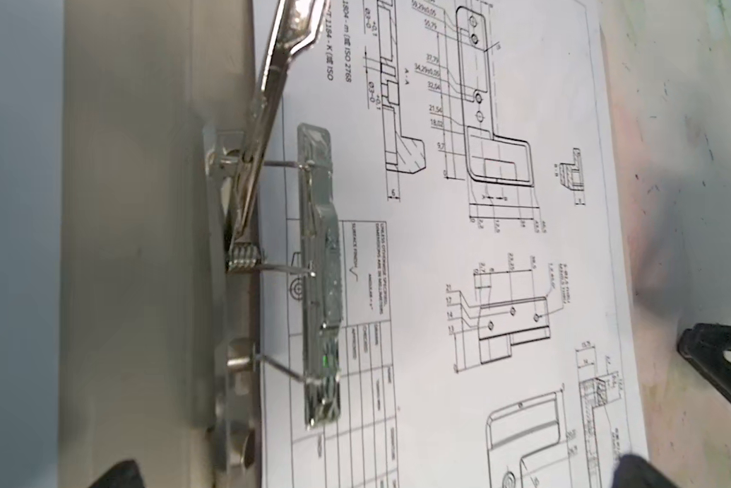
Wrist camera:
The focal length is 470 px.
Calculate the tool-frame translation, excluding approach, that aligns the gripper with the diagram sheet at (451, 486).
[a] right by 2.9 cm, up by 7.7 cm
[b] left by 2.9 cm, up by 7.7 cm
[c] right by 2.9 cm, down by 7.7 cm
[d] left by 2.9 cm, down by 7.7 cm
c
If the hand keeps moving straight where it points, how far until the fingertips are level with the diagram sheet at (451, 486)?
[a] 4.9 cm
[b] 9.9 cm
a
